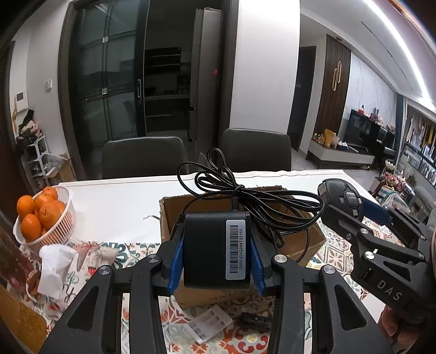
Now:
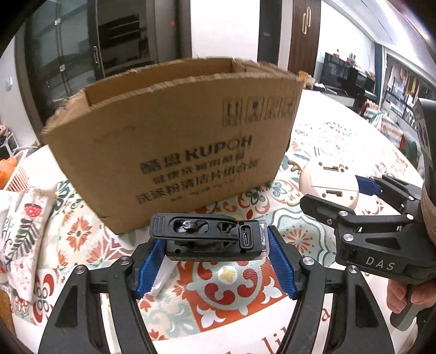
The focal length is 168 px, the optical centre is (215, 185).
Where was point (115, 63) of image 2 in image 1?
[153, 93]
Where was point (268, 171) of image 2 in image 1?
hidden
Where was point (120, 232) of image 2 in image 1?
[184, 307]
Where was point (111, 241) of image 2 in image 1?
[175, 311]
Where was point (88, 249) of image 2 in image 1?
hidden
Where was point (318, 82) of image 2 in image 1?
[342, 140]
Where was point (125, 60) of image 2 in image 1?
[162, 92]
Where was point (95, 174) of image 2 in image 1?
[194, 294]
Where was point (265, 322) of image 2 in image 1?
out of view
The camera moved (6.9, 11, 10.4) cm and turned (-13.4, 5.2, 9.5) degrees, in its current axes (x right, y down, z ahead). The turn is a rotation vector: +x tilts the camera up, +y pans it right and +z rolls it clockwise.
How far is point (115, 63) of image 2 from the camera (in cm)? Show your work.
Same point in image 1: (153, 93)
Lens distortion: too large to triangulate
Depth by eye ≈ 200.8 cm
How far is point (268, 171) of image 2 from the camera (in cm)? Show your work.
Same point in image 1: hidden, so can't triangulate
Depth by eye ≈ 20.6 cm
